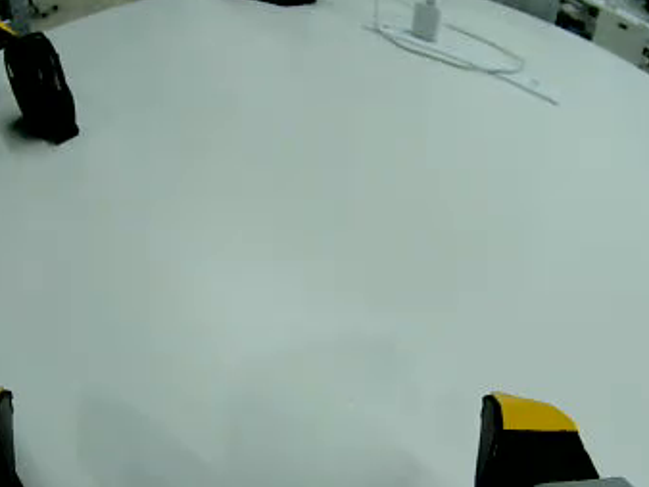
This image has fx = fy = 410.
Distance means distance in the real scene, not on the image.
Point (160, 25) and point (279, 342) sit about 50.0 centimeters from each other.
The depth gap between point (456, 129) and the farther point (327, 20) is 19.2 centimeters.
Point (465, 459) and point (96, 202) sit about 25.7 centimeters from each other.
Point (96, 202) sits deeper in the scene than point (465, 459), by 7.6 centimeters.
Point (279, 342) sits 18.8 centimeters from the camera.
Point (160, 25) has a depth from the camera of 47.8 centimeters.
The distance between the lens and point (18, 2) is 70.2 centimeters.
